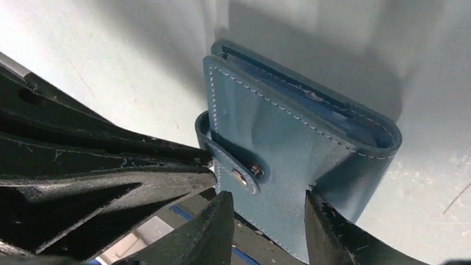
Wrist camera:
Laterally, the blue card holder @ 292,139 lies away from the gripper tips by 0.8 centimeters right.
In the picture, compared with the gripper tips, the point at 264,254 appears lower.
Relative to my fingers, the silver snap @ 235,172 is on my left.
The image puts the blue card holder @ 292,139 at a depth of 12.6 centimeters.
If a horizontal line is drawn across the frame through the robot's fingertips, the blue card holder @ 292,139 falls above it.
